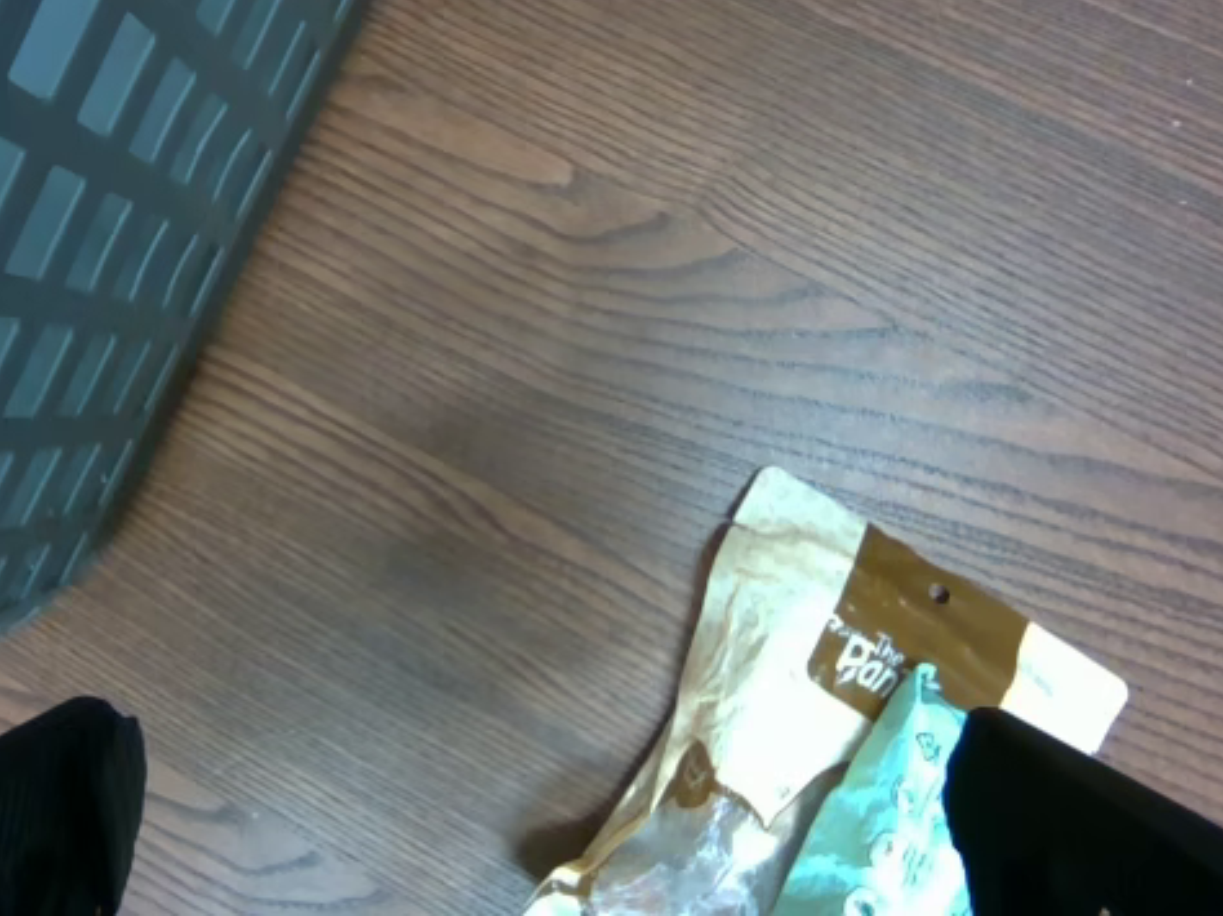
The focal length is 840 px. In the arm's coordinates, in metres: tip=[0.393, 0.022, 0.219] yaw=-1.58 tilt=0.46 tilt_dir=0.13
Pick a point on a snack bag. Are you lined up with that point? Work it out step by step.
Snack bag: at (832, 610)
Where the gripper would land: (567, 544)
Error right in the image: about 0.092 m
Error up in the image: about -0.018 m
Image right, in the arm's axes = (cos(yaw), sin(yaw)) = (cos(-1.58), sin(-1.58)) = (-0.009, -1.000)
Image up, in the arm's axes = (-sin(yaw), cos(yaw)) = (1.000, -0.009)
Move = error right * image right + error up * image up = 0.092 * (-0.009, -1.000) + (-0.018) * (1.000, -0.009) = (-0.019, -0.092) m
Goal = tip + move = (0.393, 0.022) + (-0.019, -0.092) = (0.374, -0.070) m
Distance to move = sqrt((-0.019)^2 + (-0.092)^2) = 0.094 m
Lined up (within 0.02 m)? 0.094 >= 0.02, so no
